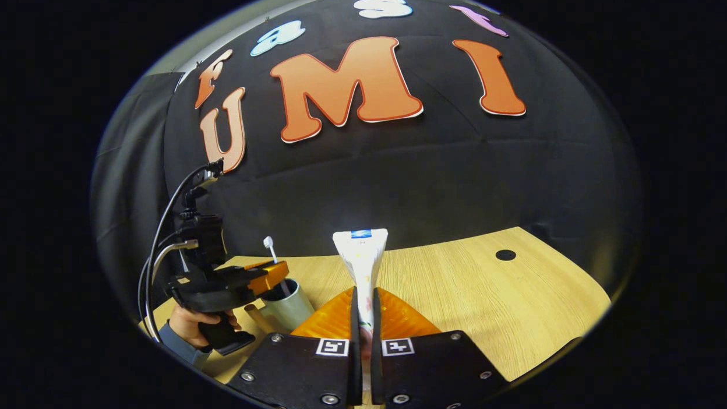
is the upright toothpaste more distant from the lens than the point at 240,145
no
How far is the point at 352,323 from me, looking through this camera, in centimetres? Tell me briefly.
The point at 352,323 sits about 8.3 centimetres away.
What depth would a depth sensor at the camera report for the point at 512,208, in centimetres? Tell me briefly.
39.1 centimetres or so.
